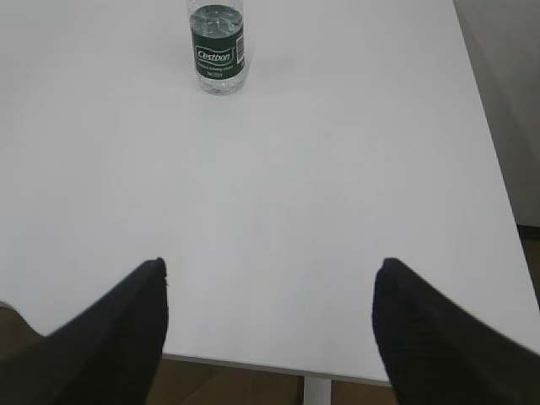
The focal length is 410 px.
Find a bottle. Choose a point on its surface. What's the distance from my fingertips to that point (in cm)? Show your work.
Where the fingertips would meet: at (267, 273), depth ≈ 12.1 cm
Bottle: at (217, 46), depth ≈ 43.7 cm
Forward = object depth - fingertip depth = 43.7 - 12.1 = 31.6 cm
Right of the fingertips ≈ -5.6 cm
Down from the fingertips ≈ -17.3 cm
Total distance = √(forward² + right² + down²) = √(31.6² + (-5.6)² + (-17.3)²) = 36.5 cm
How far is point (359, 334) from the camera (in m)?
0.334
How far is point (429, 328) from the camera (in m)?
0.084
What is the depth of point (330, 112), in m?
0.483
